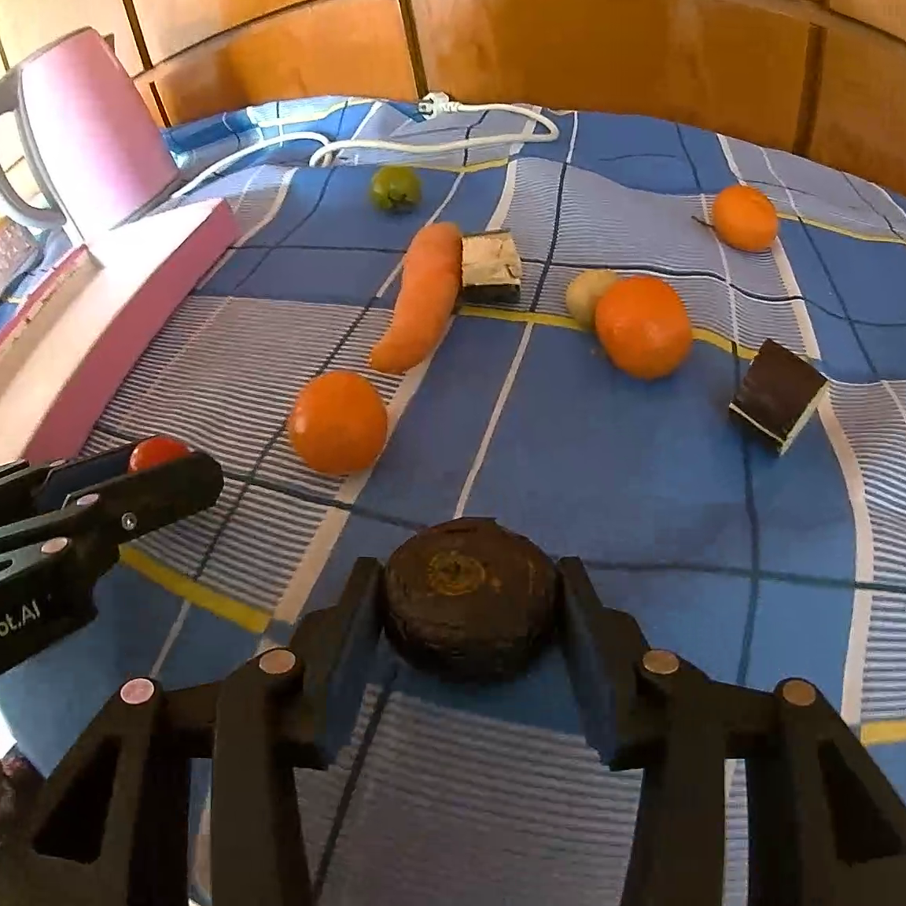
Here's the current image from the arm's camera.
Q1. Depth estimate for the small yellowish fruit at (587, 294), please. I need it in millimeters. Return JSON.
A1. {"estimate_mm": 189}

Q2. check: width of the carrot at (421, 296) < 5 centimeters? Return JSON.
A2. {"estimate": true}

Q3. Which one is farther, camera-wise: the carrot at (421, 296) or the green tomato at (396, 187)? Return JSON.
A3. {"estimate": "green tomato"}

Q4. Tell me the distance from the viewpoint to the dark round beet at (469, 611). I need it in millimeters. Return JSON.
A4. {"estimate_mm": 99}

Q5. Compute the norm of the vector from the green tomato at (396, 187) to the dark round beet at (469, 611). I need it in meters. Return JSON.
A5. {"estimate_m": 0.261}

